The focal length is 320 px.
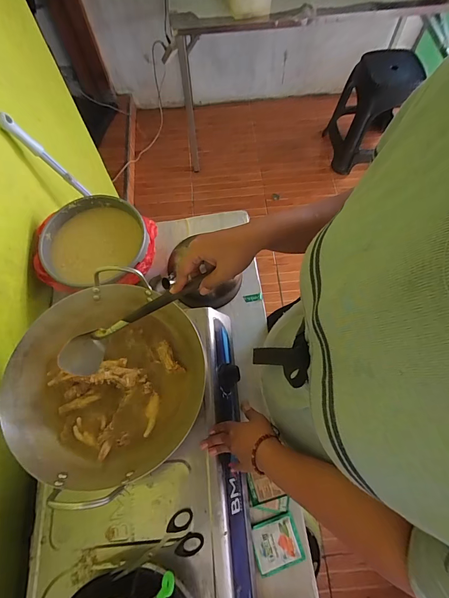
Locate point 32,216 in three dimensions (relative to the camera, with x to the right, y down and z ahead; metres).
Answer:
(-0.448, -0.193, 0.756)

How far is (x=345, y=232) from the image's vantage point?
0.29 meters

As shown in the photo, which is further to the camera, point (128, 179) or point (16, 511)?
point (128, 179)

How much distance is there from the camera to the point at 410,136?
26.1 centimetres

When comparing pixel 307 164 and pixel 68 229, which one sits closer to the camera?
pixel 68 229

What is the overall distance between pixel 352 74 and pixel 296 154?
1.352 ft

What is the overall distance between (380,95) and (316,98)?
21.68 inches

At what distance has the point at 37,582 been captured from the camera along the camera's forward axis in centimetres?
52.4

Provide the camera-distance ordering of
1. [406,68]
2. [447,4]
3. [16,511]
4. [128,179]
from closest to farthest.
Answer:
1. [16,511]
2. [447,4]
3. [406,68]
4. [128,179]

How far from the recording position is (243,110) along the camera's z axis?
72.42 inches

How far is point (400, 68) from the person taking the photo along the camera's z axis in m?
1.34

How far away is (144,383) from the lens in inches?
22.71

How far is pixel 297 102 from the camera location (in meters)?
1.86

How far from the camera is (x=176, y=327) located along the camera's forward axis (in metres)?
0.61

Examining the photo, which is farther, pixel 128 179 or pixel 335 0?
pixel 128 179

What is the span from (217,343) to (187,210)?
3.778ft

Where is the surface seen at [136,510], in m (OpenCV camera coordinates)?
(-0.152, 0.364, 0.556)

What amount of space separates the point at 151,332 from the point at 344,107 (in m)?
1.68

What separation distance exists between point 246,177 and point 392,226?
158.2 cm

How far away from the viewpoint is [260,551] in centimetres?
59.8

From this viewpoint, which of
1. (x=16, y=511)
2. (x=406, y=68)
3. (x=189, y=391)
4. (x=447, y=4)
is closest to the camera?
(x=189, y=391)

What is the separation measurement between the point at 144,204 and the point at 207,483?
1425 mm

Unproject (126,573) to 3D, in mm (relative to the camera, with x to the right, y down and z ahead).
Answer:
(-158, 442, 519)
